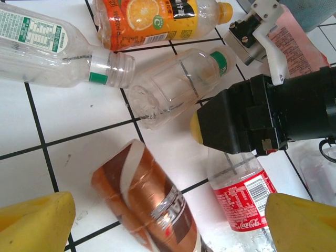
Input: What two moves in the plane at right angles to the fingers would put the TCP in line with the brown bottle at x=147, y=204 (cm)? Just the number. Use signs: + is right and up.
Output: (-1.7, -5.1)
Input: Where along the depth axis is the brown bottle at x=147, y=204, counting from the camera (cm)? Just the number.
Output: 15.8
